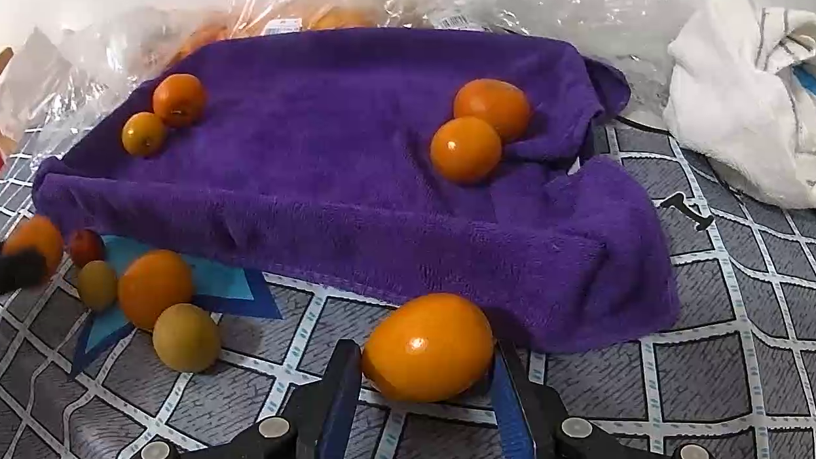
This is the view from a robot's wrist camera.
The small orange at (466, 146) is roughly three centimetres across.
